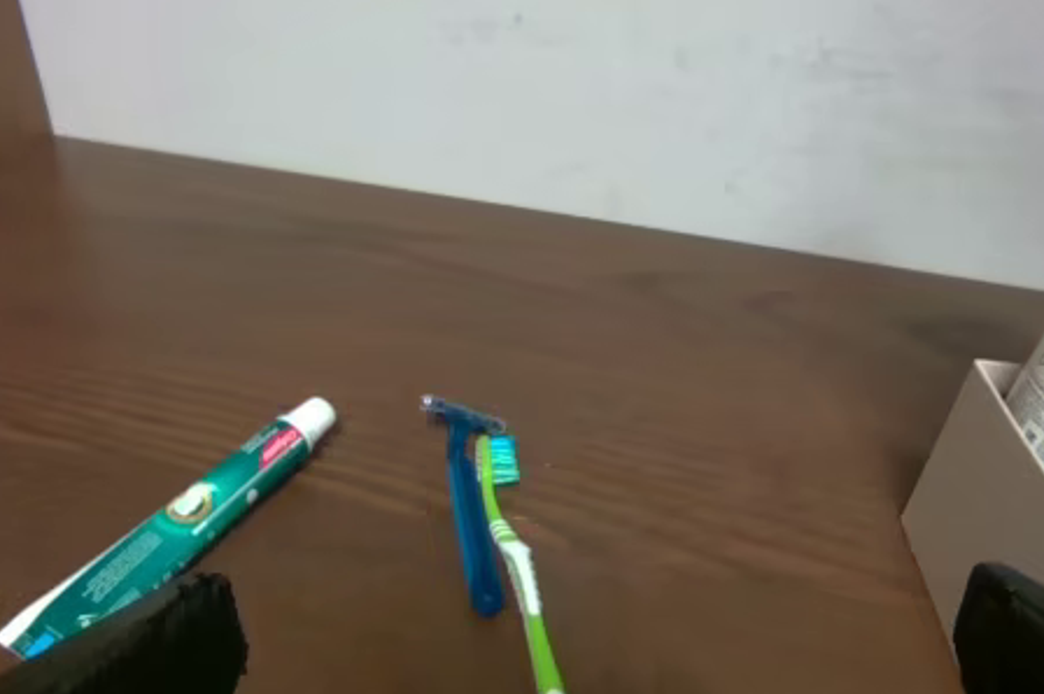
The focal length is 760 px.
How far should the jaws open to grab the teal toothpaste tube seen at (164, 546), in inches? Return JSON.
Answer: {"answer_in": 0.9}
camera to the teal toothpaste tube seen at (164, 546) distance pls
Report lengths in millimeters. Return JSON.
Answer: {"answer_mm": 283}
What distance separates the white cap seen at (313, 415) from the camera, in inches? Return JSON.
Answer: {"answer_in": 13.6}
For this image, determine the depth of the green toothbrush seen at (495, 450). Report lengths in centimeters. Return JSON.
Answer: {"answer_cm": 35.5}
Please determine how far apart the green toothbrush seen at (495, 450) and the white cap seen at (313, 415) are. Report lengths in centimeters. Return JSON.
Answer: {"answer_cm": 8.5}
